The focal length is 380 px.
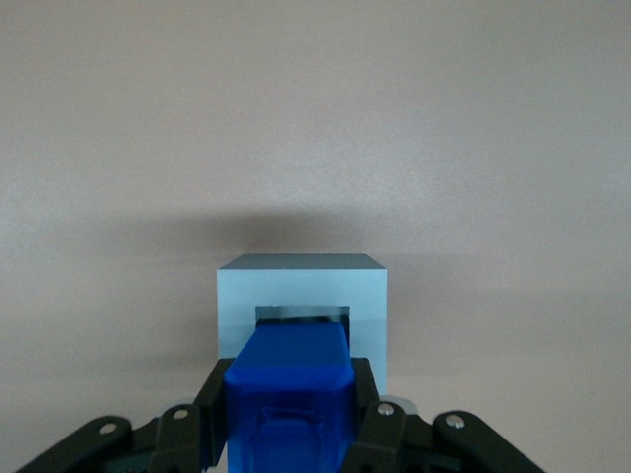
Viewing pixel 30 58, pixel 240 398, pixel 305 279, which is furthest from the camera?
pixel 30 58

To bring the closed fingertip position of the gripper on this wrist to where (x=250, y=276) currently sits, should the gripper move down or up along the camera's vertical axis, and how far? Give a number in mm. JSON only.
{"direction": "up", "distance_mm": 33}

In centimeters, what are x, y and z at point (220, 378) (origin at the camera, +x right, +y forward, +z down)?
(-3.5, 13.2, 5.0)

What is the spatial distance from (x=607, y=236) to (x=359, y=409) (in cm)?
27.4

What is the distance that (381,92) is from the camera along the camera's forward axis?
278mm

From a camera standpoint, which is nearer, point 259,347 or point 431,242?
point 259,347

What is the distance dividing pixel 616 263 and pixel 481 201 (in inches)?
4.57

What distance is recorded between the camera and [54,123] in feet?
0.893

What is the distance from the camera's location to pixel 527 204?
0.284 m

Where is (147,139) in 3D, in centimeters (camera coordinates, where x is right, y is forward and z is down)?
(-12.5, 27.4, -7.1)

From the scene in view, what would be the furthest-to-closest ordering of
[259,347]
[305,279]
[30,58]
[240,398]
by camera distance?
[30,58], [305,279], [259,347], [240,398]

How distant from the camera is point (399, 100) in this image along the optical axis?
279mm

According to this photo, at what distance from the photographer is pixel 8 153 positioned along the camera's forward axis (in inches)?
10.69

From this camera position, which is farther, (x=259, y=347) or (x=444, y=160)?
(x=444, y=160)

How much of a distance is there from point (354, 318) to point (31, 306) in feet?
0.792

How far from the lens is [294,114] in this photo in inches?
10.90

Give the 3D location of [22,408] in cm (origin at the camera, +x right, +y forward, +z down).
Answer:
(-21.9, 27.7, 12.6)

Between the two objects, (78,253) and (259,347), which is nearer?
(259,347)

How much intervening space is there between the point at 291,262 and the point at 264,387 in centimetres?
10.8

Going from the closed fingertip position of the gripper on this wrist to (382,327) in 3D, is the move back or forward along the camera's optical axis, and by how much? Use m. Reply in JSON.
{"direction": "forward", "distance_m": 0.047}

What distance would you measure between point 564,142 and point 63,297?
389 mm

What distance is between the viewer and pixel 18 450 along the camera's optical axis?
0.907 feet

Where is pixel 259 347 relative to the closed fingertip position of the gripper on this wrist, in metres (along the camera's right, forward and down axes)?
(-0.015, 0.003, -0.007)

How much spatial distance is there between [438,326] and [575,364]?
0.111 m

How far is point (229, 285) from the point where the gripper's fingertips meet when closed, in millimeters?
66

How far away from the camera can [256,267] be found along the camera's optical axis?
20.8 cm

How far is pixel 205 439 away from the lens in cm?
11.0
